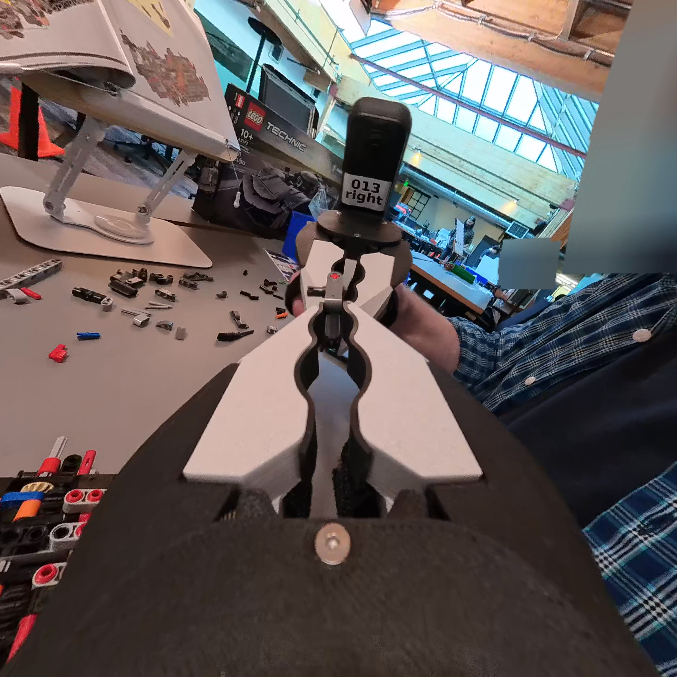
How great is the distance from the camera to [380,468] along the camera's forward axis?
0.07 meters

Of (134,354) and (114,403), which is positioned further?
(134,354)

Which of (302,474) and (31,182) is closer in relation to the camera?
(302,474)

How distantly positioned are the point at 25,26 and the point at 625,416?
515 millimetres

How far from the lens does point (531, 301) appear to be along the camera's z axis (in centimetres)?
266.4

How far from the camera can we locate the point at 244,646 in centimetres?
4.0

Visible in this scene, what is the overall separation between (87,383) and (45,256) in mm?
199

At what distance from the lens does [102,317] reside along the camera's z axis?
28.7cm

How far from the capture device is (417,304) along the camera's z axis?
0.33 meters

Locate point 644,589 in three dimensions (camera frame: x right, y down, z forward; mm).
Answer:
(138, 113, 138)

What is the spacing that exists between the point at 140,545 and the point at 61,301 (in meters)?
0.33

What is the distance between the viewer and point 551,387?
0.901 feet

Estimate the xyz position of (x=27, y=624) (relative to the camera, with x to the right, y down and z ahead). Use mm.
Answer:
(-112, 103, 107)

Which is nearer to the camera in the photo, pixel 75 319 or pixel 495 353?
pixel 75 319

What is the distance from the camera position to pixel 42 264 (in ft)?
0.96

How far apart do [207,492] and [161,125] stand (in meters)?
0.44

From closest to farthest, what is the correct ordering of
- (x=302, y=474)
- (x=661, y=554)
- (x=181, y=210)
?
(x=302, y=474)
(x=661, y=554)
(x=181, y=210)

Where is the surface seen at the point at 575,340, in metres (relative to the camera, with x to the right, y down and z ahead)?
(0.222, 0.002, 0.283)

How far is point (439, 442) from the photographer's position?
0.231ft

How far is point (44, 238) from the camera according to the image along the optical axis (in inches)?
13.13

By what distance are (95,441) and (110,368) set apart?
7.1cm

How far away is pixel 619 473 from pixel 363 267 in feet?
0.67

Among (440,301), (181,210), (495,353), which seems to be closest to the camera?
(495,353)
